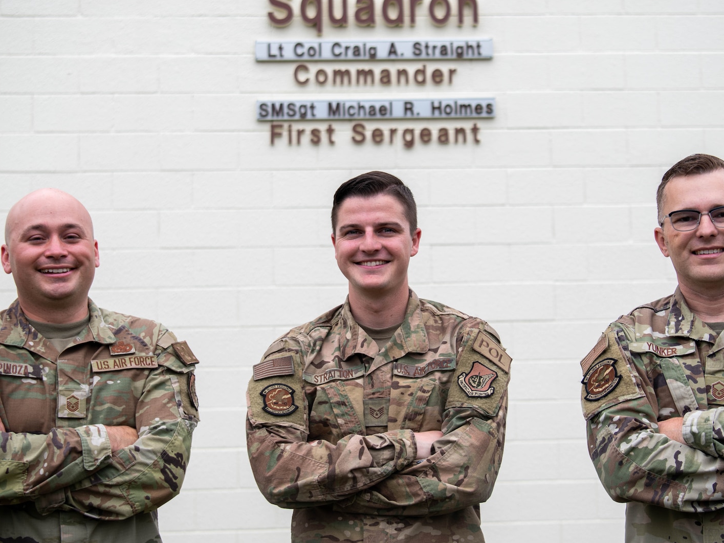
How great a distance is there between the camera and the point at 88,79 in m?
4.56

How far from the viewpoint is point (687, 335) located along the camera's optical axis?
2546mm

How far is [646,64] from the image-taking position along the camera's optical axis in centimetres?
464

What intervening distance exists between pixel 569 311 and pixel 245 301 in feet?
5.30

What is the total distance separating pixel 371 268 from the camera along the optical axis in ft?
8.71

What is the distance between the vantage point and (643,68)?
4.63 metres

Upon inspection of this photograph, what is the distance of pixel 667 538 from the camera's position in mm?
2386

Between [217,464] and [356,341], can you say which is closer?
[356,341]

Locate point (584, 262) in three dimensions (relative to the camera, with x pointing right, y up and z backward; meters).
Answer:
(1.12, 0.05, -4.55)

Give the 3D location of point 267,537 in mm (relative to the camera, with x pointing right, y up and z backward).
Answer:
(-455, -1286, -4397)

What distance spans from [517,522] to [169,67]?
112 inches

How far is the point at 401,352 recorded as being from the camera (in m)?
2.67

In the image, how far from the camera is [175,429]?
2660mm

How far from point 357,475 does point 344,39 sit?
278 cm

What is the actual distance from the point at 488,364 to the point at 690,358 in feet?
1.86

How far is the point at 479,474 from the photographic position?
245cm

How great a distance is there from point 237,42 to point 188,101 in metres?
0.38

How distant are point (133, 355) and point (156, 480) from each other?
1.36ft

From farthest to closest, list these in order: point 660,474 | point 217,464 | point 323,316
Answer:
point 217,464
point 323,316
point 660,474

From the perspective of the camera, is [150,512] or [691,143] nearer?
[150,512]

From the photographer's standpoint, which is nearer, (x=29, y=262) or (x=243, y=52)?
(x=29, y=262)

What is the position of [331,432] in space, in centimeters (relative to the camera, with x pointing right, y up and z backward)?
(-9, -46, -262)

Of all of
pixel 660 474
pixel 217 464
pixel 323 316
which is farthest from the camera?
pixel 217 464
